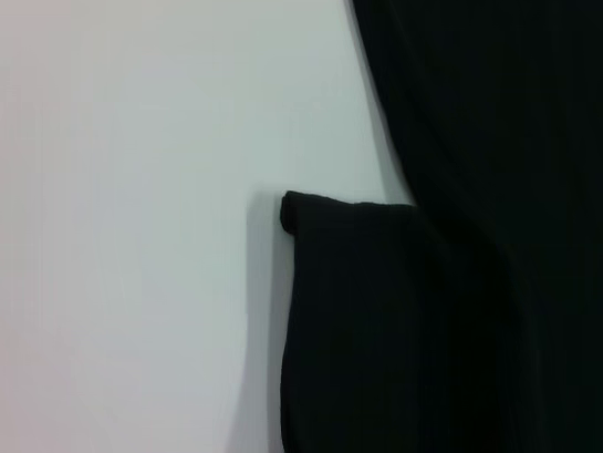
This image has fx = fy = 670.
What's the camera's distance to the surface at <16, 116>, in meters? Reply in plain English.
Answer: The distance between the lens and the surface at <16, 116> is 0.218 meters.
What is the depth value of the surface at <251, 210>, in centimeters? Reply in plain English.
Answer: In camera coordinates, the surface at <251, 210> has a depth of 24.8 centimeters.
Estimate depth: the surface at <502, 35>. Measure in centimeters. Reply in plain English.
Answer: The surface at <502, 35> has a depth from the camera of 36.3 centimeters.
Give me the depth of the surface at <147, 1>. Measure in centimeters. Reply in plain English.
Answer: The surface at <147, 1> lies at roughly 26.5 centimeters from the camera.
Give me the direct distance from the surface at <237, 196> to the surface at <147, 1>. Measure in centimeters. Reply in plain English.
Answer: The surface at <237, 196> and the surface at <147, 1> sit about 8.7 centimeters from each other.
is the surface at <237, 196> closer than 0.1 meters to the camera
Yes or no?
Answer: no
